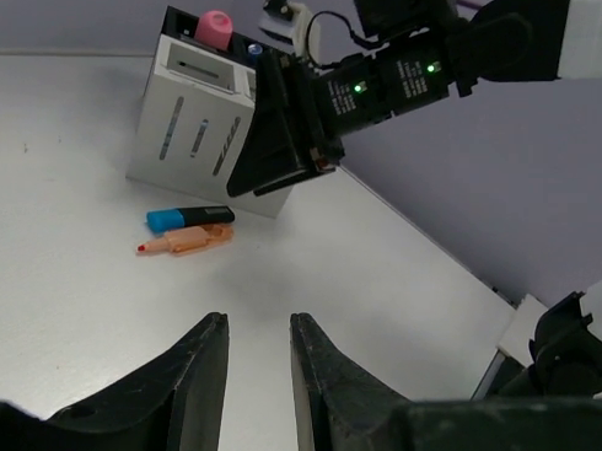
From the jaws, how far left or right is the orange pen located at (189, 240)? The lateral offset of the orange pen located at (189, 240) from the gripper fingertips is 8 centimeters left.
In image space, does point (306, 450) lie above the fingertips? No.
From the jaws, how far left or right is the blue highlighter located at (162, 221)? The lateral offset of the blue highlighter located at (162, 221) from the gripper fingertips is 11 centimeters left.
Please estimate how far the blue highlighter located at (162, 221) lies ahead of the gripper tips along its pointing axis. The fingertips would draw level with the blue highlighter located at (162, 221) after a forward move of 26 centimeters.
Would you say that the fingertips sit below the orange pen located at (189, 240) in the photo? Yes.
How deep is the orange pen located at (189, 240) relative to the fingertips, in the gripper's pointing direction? Measured along the approach axis, the fingertips are short of the orange pen located at (189, 240) by 25 centimeters.
